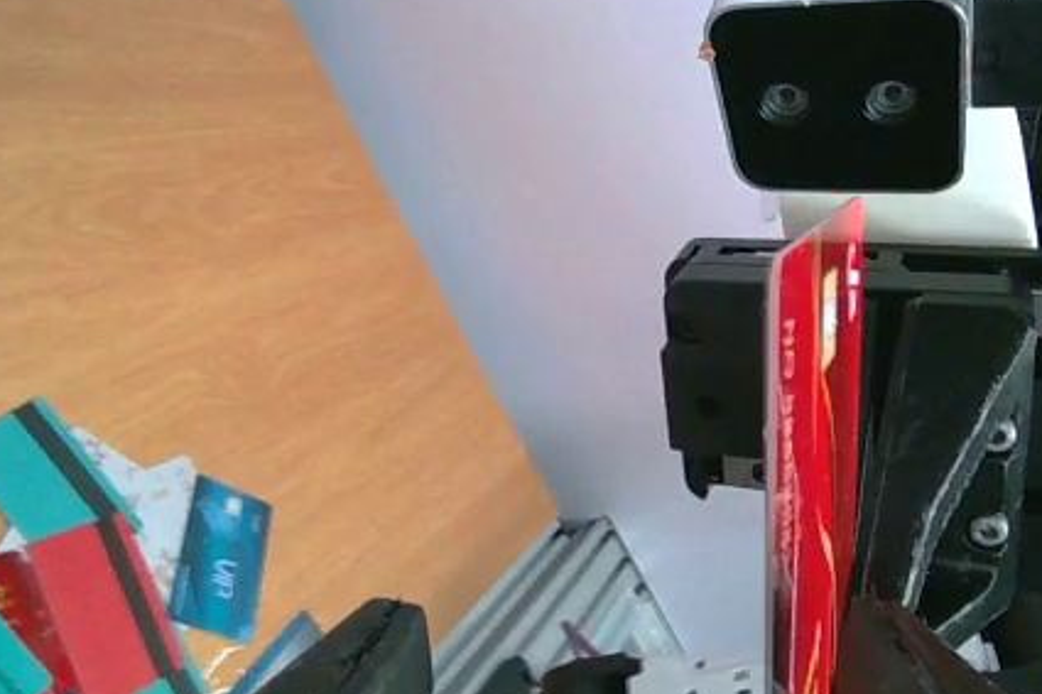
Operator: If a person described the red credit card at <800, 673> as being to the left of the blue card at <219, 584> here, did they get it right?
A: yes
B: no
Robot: B
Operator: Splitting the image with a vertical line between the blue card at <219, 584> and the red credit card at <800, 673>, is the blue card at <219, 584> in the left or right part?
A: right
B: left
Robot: B
